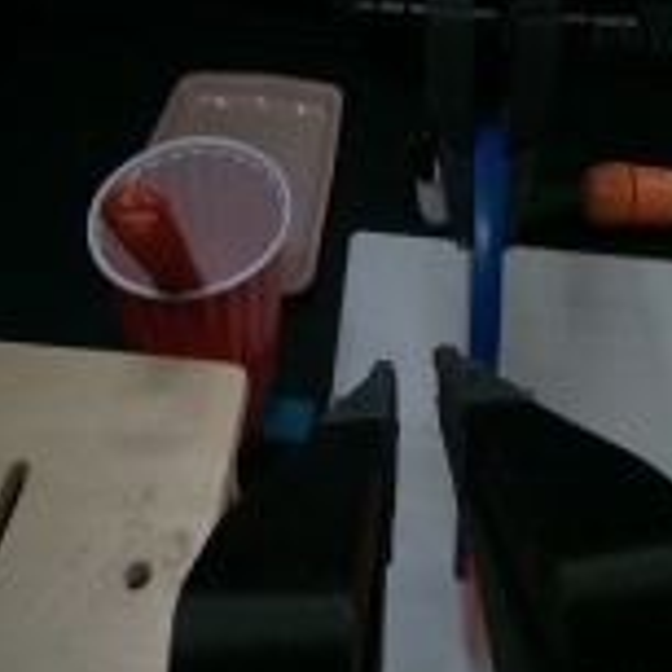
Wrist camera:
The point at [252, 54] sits 636 mm from the camera.
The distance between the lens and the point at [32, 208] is 503 mm.
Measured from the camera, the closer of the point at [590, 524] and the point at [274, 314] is the point at [590, 524].
